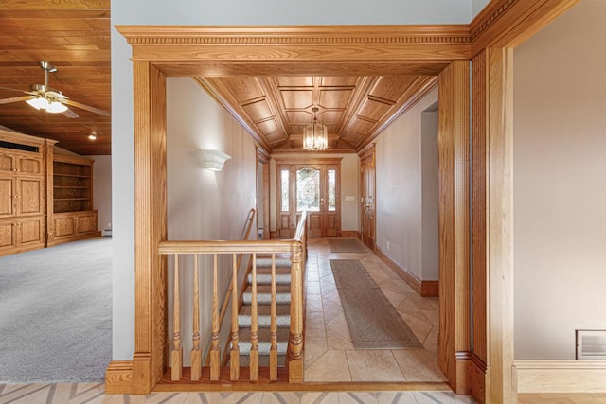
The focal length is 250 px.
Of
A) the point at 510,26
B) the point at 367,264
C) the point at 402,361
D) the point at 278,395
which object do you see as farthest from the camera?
the point at 367,264

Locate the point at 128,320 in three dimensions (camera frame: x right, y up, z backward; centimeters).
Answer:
(-111, -75, -161)

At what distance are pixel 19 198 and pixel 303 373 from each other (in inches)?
284

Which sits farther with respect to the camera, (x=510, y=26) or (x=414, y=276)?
(x=414, y=276)

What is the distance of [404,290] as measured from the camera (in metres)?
3.34

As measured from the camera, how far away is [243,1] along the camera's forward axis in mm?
1610

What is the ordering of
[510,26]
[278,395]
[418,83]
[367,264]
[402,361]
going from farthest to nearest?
[367,264] → [418,83] → [402,361] → [278,395] → [510,26]

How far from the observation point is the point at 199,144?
2.73m

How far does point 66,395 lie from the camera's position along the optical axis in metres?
1.55

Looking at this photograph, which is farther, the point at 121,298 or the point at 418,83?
the point at 418,83

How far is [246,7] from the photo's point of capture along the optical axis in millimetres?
1607

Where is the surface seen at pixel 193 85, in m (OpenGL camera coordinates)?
(-1.11, 1.18, -2.56)

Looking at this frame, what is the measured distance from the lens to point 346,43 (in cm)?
160

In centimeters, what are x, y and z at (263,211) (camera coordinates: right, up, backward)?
(-106, -26, -685)

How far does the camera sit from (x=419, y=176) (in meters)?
3.31

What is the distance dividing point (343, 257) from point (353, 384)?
3.54 metres

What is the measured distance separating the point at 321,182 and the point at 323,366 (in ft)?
19.2

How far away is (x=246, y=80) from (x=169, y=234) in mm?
2097

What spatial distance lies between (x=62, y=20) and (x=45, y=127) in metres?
4.91

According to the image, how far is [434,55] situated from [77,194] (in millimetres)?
9367

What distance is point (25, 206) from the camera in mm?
5570

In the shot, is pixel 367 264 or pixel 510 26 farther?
pixel 367 264

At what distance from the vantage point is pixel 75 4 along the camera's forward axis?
2.26 m
